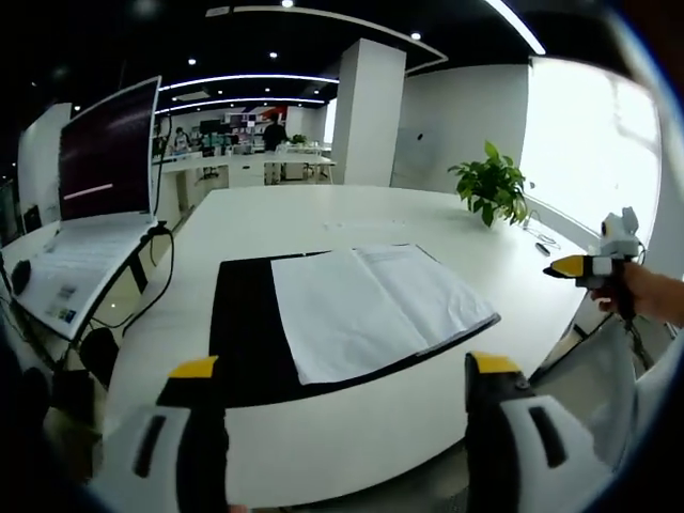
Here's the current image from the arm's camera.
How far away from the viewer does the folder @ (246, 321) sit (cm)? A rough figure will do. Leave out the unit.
31
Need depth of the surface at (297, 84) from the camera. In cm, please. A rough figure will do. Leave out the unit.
499
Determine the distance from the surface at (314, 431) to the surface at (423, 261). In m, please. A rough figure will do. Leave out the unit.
0.42
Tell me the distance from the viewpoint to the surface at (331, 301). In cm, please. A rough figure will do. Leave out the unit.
36
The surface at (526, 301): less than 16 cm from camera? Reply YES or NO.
NO
